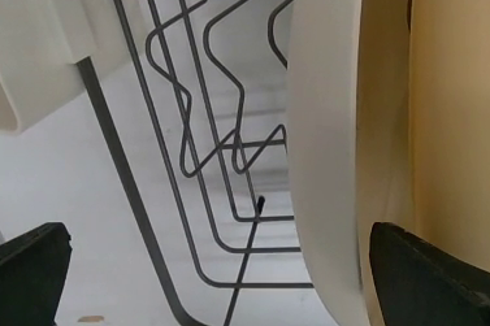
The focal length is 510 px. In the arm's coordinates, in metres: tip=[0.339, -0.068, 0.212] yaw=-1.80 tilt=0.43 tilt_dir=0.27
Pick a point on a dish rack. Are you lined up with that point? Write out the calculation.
Dish rack: at (186, 62)
Where the gripper would land: (294, 51)
Offset right in the picture: about -0.071 m
Offset up in the picture: about -0.010 m
Picture right, in the arm's axes = (cos(yaw), sin(yaw)) = (cos(-1.80), sin(-1.80)) = (-0.227, -0.974)
Picture up, in the arm's axes = (-sin(yaw), cos(yaw)) = (0.974, -0.227)
Move = offset right * picture right + offset up * picture up = -0.071 * (-0.227, -0.974) + (-0.010) * (0.974, -0.227) = (0.006, 0.071) m
Goal = tip + move = (0.339, -0.068) + (0.006, 0.071) = (0.345, 0.003) m
Length of the move = sqrt(0.006^2 + 0.071^2) = 0.071 m
Lined up (within 0.02 m)? 0.071 >= 0.02, so no
